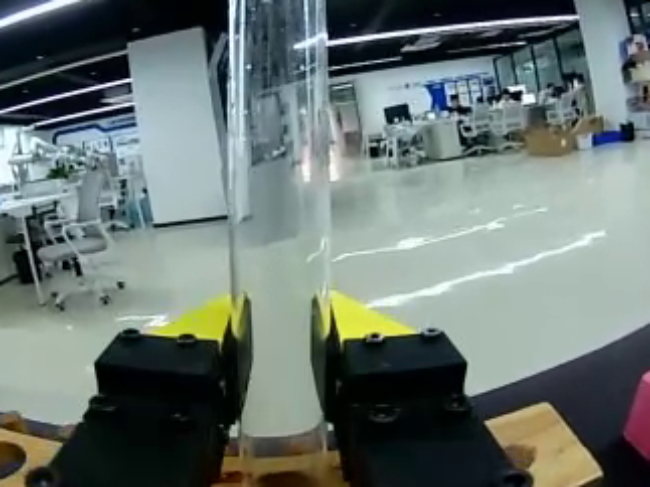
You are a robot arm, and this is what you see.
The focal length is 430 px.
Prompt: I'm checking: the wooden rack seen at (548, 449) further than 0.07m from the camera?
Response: Yes

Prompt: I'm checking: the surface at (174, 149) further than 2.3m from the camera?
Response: Yes

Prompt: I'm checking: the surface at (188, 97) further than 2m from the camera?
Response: Yes

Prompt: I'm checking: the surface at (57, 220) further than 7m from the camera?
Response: No

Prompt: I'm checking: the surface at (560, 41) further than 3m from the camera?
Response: Yes

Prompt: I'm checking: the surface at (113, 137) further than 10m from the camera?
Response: No

